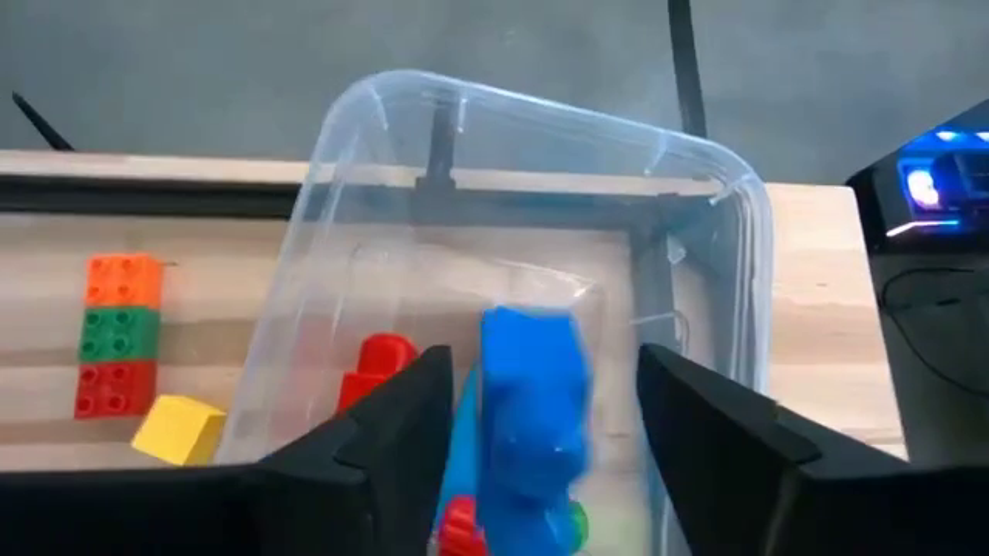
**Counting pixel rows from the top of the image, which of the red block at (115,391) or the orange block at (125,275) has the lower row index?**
The orange block

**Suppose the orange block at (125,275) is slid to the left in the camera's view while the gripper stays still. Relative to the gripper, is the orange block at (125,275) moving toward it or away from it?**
Away from it

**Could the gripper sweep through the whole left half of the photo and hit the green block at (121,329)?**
Yes

